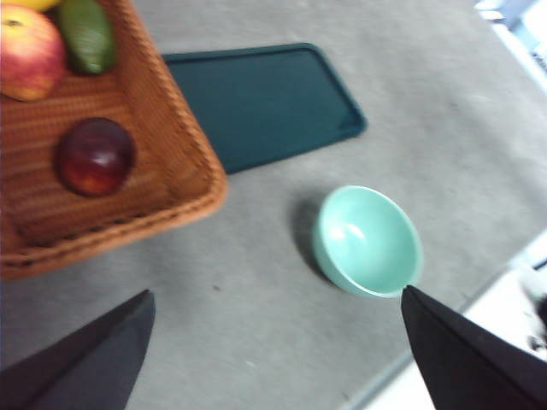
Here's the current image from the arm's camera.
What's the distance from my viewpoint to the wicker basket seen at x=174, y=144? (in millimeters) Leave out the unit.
369

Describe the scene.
A brown woven basket holding fruit and a green item sits on a grey surface, beside a flat dark green tray. A mint-green cup stands nearby. Two dark gripper fingers show at the bottom of the view.

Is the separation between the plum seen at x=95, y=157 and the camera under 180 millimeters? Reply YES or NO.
NO

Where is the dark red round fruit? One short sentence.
It is in the brown basket.

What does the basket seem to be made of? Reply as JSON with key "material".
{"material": "wicker"}

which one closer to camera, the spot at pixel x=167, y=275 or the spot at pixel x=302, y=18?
spot at pixel x=167, y=275

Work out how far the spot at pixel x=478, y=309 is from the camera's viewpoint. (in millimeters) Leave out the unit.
492

